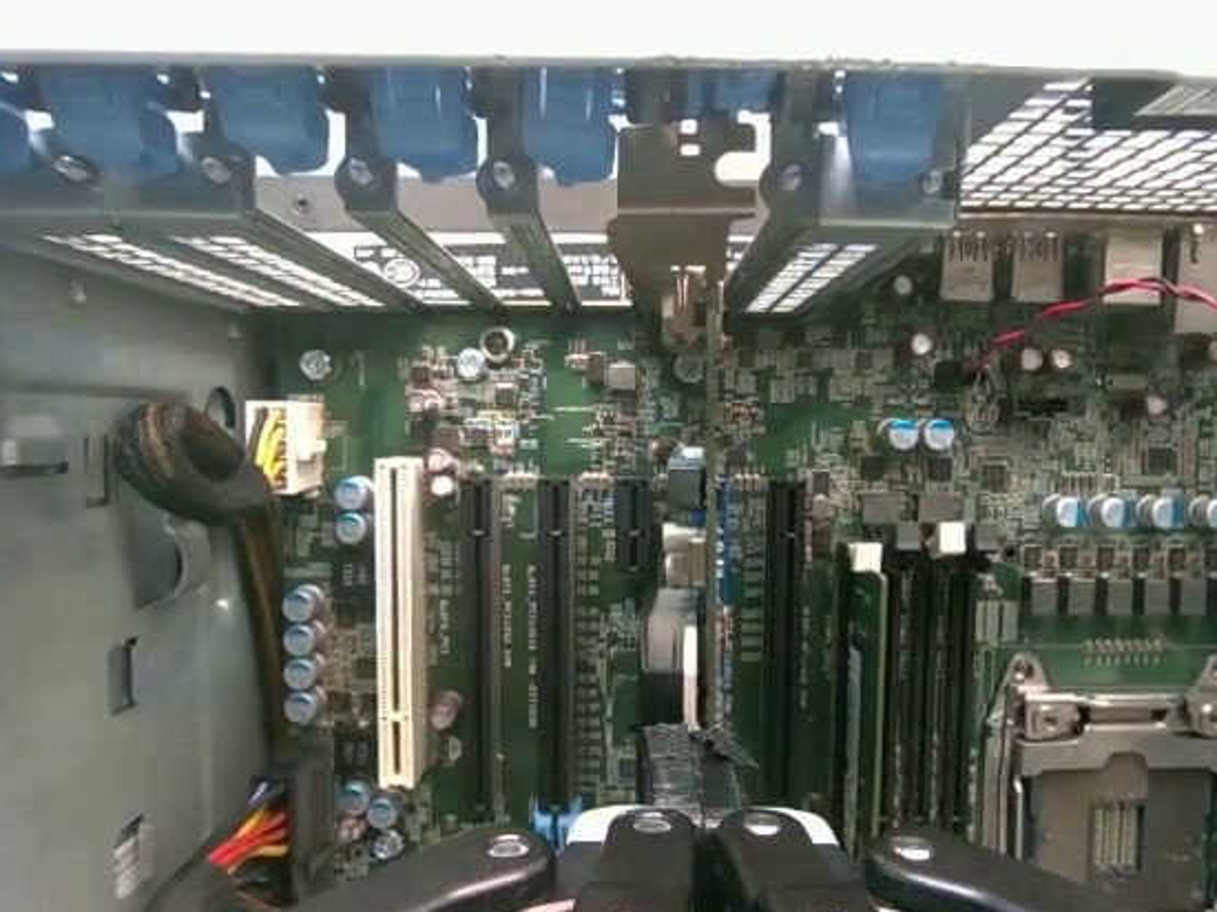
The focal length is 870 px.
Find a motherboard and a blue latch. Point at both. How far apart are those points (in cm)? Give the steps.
Motherboard: at (990, 574), depth ≈ 23.8 cm
Blue latch: at (271, 114), depth ≈ 11.1 cm
Offset in the image plane ≈ 15.9 cm
Depth offset = 23.8 - 11.1 = 12.7 cm
Total distance = √(offset in the image plane² + depth offset²) = √(15.9² + 12.7²) = 20.3 cm
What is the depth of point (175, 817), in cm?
19.7
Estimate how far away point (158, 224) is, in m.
0.129
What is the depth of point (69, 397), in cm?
15.9
